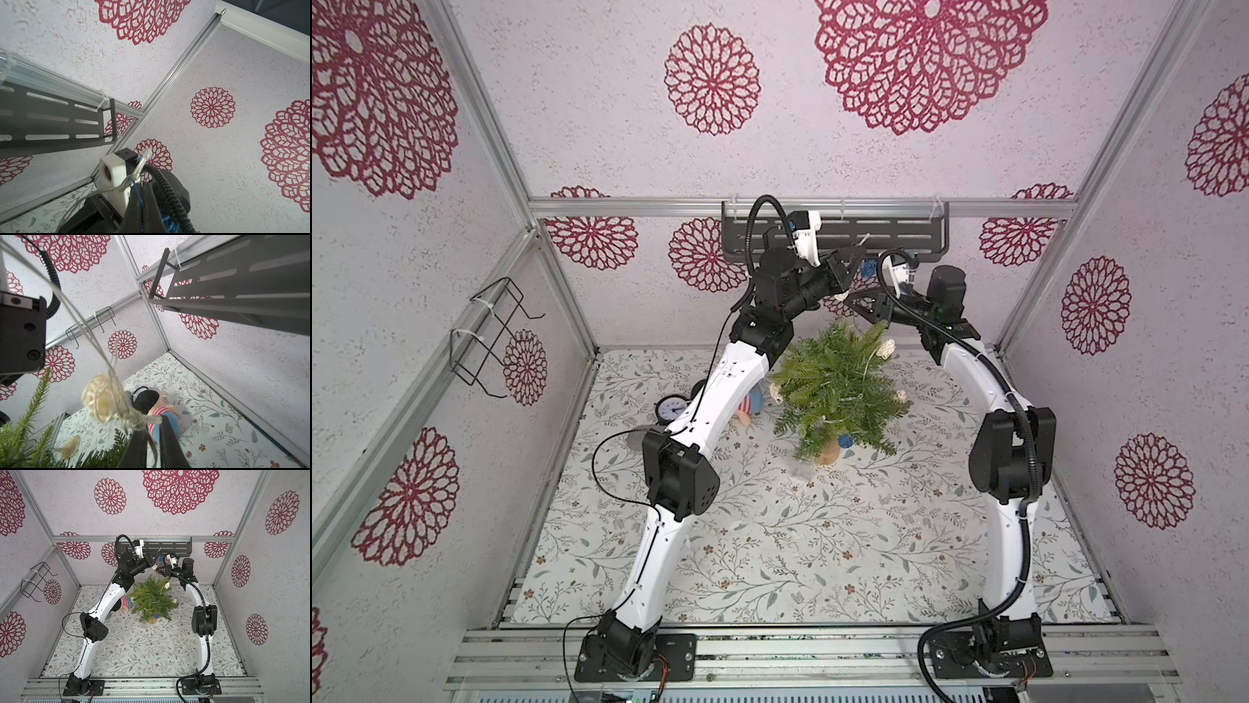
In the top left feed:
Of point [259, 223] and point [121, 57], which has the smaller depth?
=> point [121, 57]
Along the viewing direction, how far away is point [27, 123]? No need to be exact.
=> 0.19 m
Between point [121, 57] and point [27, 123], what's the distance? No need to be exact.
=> 0.24 m
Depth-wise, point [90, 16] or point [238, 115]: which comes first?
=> point [90, 16]
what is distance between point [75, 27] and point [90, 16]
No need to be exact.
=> 0.03 m
